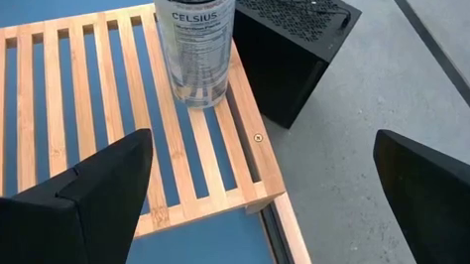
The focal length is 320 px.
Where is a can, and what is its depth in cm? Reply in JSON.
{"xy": [195, 18], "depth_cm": 20.2}
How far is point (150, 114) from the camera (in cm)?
32.7
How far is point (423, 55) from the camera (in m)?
1.65
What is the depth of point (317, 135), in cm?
138.3
